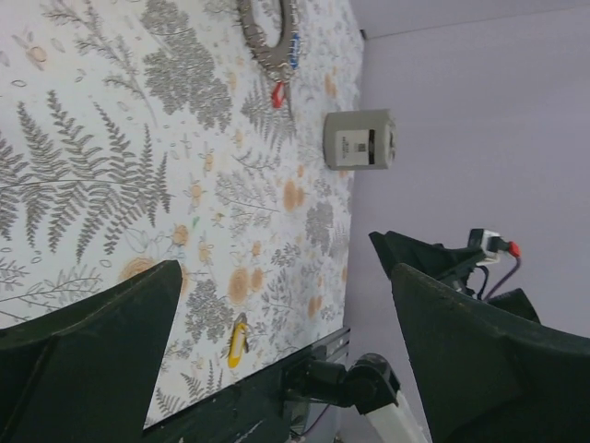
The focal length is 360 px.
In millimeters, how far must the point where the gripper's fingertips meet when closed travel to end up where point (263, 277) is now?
315

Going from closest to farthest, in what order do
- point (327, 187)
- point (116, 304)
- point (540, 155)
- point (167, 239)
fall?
point (116, 304)
point (167, 239)
point (327, 187)
point (540, 155)

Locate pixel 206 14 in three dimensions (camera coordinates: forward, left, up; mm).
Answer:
(330, 74, 194)

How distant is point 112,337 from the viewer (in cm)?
9.3

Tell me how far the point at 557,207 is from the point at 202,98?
0.764 meters

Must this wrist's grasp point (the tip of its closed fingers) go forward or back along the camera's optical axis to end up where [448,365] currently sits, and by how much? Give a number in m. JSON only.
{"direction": "back", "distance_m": 0.053}

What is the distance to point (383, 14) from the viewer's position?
85.3cm

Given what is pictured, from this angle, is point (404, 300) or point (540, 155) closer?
point (404, 300)

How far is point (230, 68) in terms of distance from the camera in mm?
368

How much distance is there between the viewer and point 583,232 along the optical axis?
720 mm

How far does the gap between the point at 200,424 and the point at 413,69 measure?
0.885 metres

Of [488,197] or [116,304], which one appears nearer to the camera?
[116,304]

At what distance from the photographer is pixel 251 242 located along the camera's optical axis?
42.6 cm

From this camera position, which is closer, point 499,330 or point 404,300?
point 499,330

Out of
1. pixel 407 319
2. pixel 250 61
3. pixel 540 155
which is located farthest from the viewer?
pixel 540 155

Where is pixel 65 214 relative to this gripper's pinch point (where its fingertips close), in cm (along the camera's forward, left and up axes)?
(6.6, 13.2, 2.4)

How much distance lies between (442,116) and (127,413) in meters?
0.907

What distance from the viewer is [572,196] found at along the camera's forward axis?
735mm

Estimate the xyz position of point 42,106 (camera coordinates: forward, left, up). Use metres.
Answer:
(0.200, 0.137, 0.066)

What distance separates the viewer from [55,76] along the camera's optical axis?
0.206m

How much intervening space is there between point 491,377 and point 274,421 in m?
0.504

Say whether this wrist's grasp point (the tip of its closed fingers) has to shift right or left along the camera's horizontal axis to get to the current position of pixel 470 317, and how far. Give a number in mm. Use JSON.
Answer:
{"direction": "right", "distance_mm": 45}

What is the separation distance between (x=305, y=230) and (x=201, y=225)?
27.6 centimetres

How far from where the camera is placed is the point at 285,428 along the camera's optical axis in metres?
0.547

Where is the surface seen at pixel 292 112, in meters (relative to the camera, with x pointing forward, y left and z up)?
(0.520, -0.007, 0.162)

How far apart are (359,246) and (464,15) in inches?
23.15

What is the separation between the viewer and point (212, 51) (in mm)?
340
